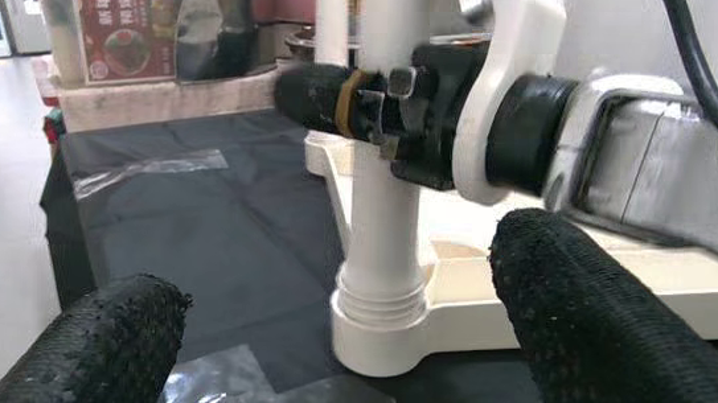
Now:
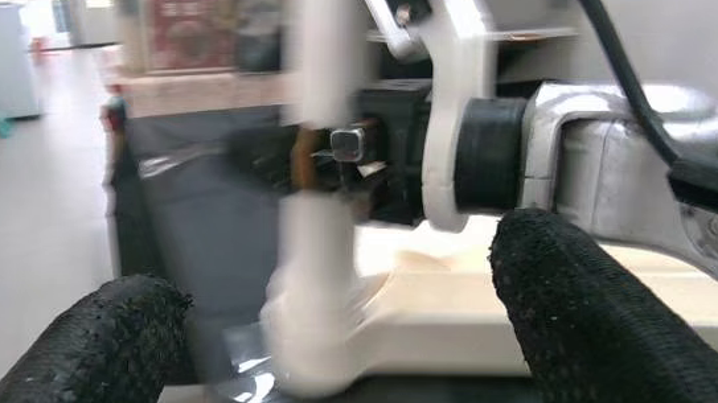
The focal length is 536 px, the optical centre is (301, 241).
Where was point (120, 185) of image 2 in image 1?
[51, 207]
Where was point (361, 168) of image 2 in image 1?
moved
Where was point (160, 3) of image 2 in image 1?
[95, 11]
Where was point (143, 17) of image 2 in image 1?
[78, 26]
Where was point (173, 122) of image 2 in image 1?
[110, 136]
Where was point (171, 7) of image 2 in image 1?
[106, 15]
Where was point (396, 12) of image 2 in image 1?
moved
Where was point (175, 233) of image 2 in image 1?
[106, 259]
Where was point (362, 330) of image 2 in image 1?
moved
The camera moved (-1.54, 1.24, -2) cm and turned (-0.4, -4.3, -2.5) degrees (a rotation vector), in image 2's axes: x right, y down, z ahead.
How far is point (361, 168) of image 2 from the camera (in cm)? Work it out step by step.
Match in image 1: it moved, so can't triangulate
Estimated depth ≈ 22.5 cm
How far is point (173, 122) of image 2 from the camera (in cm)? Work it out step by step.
Match in image 1: (110, 136)
Lens distortion: small
With the camera's turn undone = (110, 136) rotated by (0.4, 4.3, 2.5) degrees = (159, 127)
Parallax in x = 159 - 173 = -14 px
Pixels from centre = 159 - 301 = -142 px
Depth = (focal length · move right - pixels from centre · move ahead) / parallax = (536 · (-1.54) - (-142) · (-2)) / (-14) = (-825.44 - 284) / (-14) = -1109.44 / (-14) = 79.2 cm
